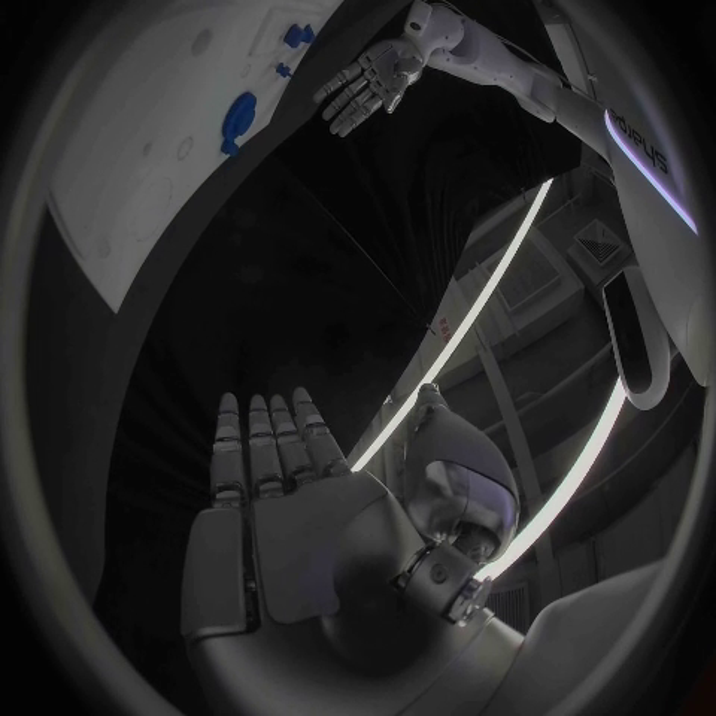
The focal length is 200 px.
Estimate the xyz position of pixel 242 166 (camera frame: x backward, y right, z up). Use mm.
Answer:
(-319, -237, 330)

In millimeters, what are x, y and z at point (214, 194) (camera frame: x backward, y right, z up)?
(-279, -262, 247)

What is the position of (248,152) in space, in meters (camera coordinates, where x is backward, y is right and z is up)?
(-0.300, -0.215, 0.339)

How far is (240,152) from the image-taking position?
268mm

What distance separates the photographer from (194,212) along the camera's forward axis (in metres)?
0.245

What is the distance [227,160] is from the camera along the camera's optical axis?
0.240 meters

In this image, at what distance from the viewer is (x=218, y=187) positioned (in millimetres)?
277

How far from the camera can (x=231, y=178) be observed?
0.310 meters

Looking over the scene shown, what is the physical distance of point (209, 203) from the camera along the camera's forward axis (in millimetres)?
282

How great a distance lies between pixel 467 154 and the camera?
80.3cm

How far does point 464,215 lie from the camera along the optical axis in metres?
1.175

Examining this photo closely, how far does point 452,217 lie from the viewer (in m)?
1.155
